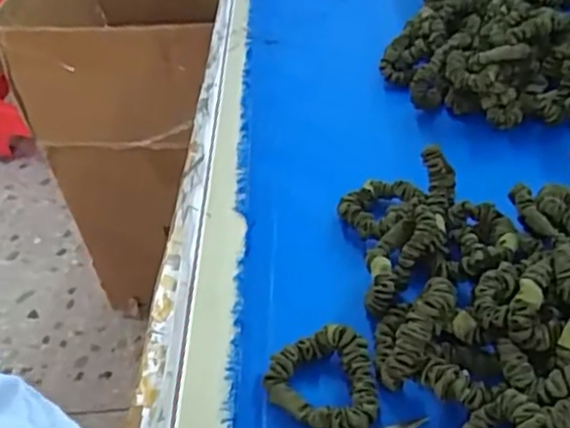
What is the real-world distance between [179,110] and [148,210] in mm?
213

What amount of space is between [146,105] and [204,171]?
53.8 centimetres

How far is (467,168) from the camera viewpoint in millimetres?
552

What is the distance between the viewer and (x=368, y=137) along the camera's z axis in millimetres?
572

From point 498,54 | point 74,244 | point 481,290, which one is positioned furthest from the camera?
point 74,244

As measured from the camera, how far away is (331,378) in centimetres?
38.8

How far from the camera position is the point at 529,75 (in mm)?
549

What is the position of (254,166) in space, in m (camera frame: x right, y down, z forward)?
(-0.023, -0.037, 0.544)

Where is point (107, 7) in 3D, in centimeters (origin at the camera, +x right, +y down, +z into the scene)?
(-33.1, -38.8, 133.7)

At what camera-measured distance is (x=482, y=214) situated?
436 millimetres

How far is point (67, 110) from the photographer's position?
1071mm

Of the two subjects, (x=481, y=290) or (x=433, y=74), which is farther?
(x=433, y=74)

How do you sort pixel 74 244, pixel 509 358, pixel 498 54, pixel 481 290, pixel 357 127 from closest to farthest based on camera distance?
pixel 509 358 → pixel 481 290 → pixel 498 54 → pixel 357 127 → pixel 74 244

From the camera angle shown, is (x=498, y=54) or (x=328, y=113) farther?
(x=328, y=113)

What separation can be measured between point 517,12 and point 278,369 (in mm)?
358

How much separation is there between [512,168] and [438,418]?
0.809ft

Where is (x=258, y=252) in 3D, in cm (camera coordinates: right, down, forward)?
(-1.7, 2.6, 46.6)

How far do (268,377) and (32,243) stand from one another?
1.319m

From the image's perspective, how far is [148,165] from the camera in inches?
43.91

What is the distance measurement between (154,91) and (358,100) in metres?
0.492

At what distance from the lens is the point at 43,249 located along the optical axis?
1561 mm

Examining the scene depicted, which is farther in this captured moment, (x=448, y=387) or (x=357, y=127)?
(x=357, y=127)

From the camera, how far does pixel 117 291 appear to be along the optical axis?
4.358 feet
